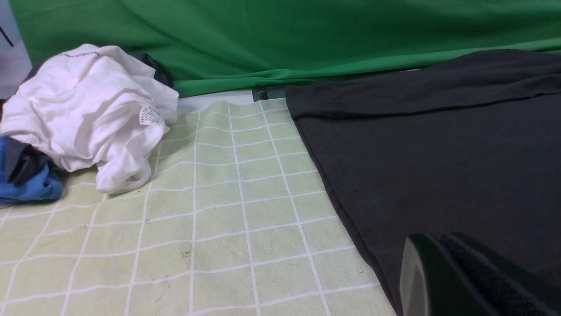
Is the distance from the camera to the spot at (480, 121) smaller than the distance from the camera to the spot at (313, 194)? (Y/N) N
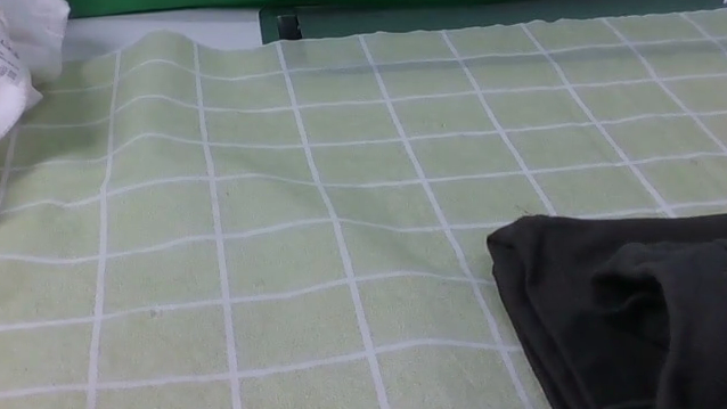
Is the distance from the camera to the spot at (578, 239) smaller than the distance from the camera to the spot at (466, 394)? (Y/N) N
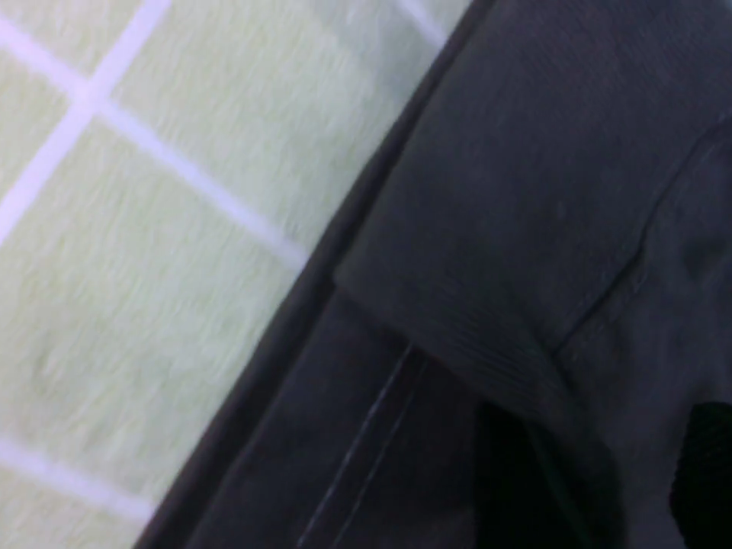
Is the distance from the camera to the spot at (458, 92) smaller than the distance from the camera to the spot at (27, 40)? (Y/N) N
